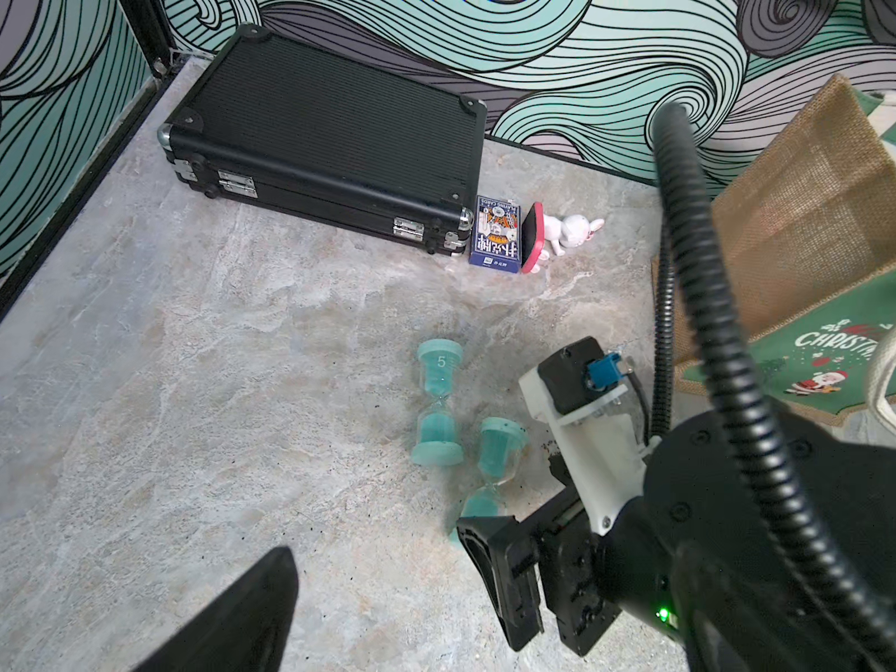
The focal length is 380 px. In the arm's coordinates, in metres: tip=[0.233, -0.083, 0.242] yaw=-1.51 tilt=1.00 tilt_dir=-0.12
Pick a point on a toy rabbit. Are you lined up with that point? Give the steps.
Toy rabbit: pixel (573, 233)
Going straight down, the gripper lands at: (404, 562)
Error right in the image: about 0.169 m
Error up in the image: about 0.330 m
Image right, in the arm's axes = (cos(yaw), sin(yaw)) = (cos(-1.51), sin(-1.51)) = (0.061, -0.998)
Image up, in the arm's axes = (-sin(yaw), cos(yaw)) = (0.998, 0.061)
Move = error right * image right + error up * image up = 0.169 * (0.061, -0.998) + 0.330 * (0.998, 0.061) = (0.340, -0.149) m
Target = tip + move = (0.233, -0.083) + (0.340, -0.149) = (0.573, -0.232) m
Length of the move = sqrt(0.340^2 + (-0.149)^2) = 0.371 m
Lined up (within 0.02 m)? 0.371 >= 0.02, so no
